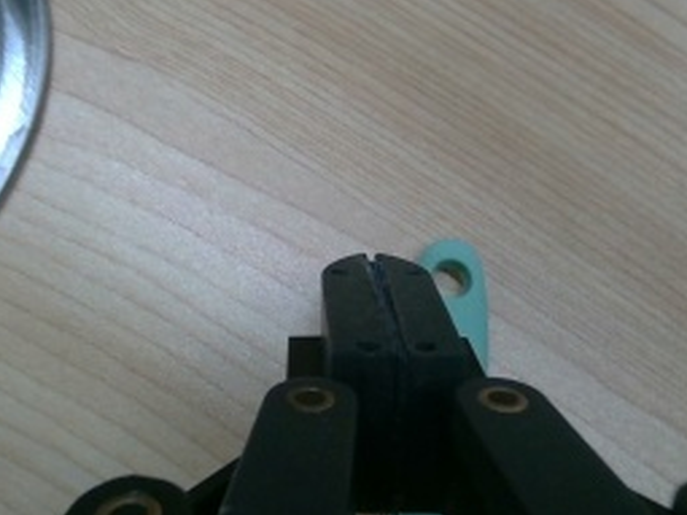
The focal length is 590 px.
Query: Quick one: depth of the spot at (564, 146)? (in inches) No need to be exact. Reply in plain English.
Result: The spot at (564, 146) has a depth from the camera of 5 in.
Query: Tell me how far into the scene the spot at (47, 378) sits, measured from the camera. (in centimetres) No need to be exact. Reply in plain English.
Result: From the viewpoint of this photo, the spot at (47, 378) is 11 cm away.
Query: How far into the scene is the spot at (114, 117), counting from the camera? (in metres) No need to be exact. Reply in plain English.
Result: The distance from the camera to the spot at (114, 117) is 0.13 m.
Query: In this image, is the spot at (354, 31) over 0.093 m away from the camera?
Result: Yep.
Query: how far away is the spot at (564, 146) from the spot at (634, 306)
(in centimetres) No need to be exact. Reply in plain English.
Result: The distance of the spot at (634, 306) from the spot at (564, 146) is about 4 cm.
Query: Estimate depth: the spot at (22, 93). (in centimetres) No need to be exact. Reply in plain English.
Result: In this image, the depth of the spot at (22, 93) is roughly 13 cm.
